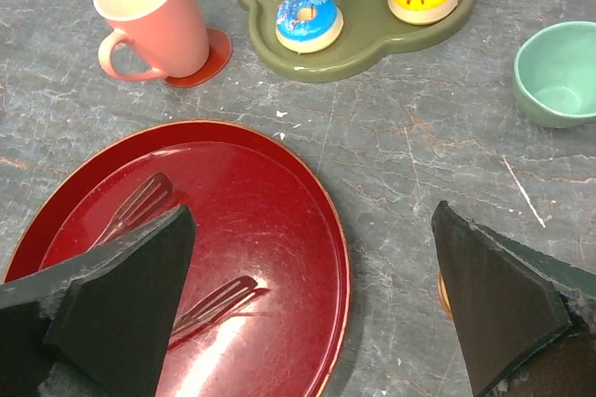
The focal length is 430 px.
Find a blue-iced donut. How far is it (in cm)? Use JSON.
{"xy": [308, 18], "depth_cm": 43.2}
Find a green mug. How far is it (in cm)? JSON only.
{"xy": [578, 62], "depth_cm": 36.4}
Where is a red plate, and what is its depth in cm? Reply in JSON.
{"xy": [259, 358], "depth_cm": 32.9}
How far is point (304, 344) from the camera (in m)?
0.328
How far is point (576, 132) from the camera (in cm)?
36.8
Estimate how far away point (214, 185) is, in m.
0.398
